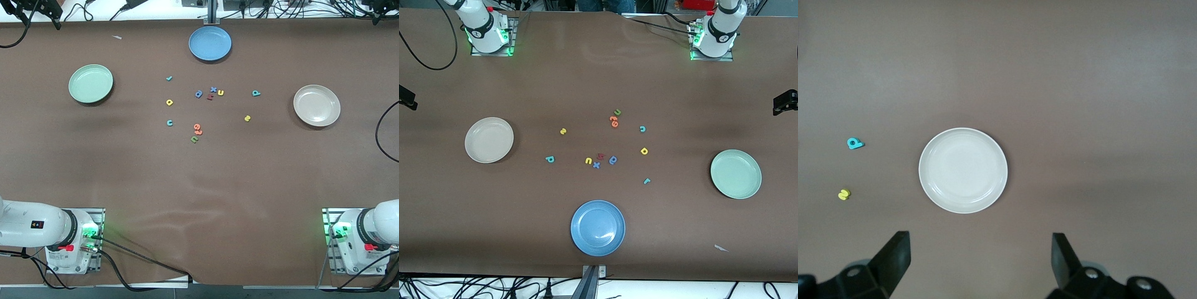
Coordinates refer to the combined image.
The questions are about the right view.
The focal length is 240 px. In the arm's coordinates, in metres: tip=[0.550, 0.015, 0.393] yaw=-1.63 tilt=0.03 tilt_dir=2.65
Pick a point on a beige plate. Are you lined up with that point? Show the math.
Beige plate: pixel (963, 170)
Spot straight below the gripper: (994, 152)
Offset right in the image: about -0.073 m
Offset up in the image: about -0.042 m
Image right, in the arm's axes = (cos(yaw), sin(yaw)) = (cos(-1.63), sin(-1.63)) = (-0.059, -0.998)
Image up, in the arm's axes = (-sin(yaw), cos(yaw)) = (0.998, -0.059)
Move = offset right * image right + offset up * image up = -0.073 * (-0.059, -0.998) + (-0.042) * (0.998, -0.059) = (-0.038, 0.075) m
Target = tip + move = (0.550, 0.015) + (-0.038, 0.075) = (0.512, 0.090) m
Distance to move = sqrt((-0.038)^2 + 0.075^2) = 0.084 m
Lined up (within 0.02 m)? 0.084 >= 0.02, so no
